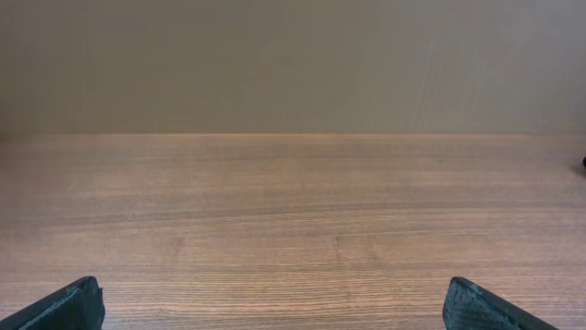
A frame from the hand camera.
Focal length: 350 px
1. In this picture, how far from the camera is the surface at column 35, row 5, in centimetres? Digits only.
49.8
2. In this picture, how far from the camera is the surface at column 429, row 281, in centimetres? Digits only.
33.3
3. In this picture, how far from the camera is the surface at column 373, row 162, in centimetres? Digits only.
53.9
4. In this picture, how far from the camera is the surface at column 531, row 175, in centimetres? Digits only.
52.6
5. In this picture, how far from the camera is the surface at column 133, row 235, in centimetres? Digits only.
37.0
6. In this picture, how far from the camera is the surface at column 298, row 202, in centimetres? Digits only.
43.9
